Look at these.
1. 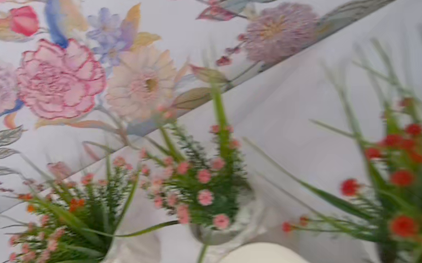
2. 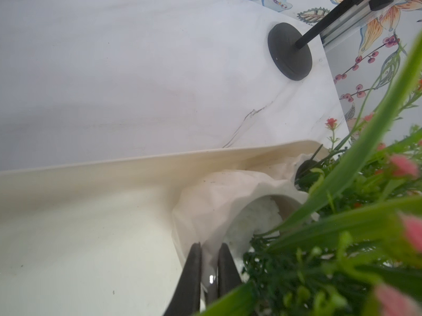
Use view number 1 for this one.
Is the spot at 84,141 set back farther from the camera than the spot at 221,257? yes
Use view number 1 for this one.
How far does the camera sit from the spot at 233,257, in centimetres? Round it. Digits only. 32
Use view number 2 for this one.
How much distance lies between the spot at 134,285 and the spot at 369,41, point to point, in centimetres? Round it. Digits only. 64
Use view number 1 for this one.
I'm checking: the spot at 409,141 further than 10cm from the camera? yes
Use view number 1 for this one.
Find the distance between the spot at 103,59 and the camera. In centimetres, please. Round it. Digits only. 51
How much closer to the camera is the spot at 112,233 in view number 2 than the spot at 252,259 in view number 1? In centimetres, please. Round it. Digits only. 16
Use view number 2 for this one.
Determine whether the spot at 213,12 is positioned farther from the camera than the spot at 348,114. no
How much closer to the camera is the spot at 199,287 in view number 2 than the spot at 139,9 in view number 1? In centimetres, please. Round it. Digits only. 39
